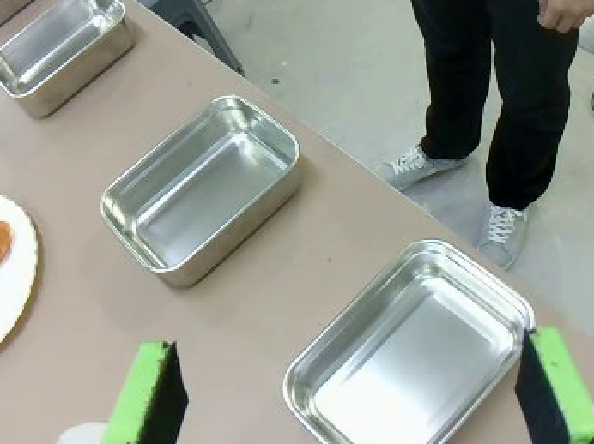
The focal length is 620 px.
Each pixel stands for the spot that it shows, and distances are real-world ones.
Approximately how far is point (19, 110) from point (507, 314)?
0.652 m

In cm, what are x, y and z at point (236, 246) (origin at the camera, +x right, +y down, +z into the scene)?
(-5.8, 2.3, 58.6)

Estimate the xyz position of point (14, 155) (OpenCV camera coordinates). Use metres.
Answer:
(-0.357, -0.080, 0.723)

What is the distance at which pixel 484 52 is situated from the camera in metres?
1.233

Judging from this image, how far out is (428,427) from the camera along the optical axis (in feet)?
1.556

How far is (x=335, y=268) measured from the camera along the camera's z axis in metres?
0.565

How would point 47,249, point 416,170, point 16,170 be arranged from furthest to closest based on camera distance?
1. point 416,170
2. point 16,170
3. point 47,249

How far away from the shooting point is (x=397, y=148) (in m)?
1.710

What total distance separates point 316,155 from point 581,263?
1.063 metres

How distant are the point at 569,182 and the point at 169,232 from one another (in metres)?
1.251

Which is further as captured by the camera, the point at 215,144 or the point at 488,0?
the point at 488,0

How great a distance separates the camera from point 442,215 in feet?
5.150

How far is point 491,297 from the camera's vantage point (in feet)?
1.550

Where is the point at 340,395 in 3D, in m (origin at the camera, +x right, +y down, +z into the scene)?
(0.036, 0.145, 0.502)

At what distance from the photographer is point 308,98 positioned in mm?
1866

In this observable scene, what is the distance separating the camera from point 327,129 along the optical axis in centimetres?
179.5

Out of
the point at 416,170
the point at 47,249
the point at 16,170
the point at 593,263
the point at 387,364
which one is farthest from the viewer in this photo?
the point at 416,170

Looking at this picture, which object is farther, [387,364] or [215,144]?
[215,144]

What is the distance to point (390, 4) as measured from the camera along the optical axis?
6.541ft

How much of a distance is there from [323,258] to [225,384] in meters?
0.147

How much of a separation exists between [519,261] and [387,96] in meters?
0.648

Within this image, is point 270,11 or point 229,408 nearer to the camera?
point 229,408

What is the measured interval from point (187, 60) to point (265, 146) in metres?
0.188
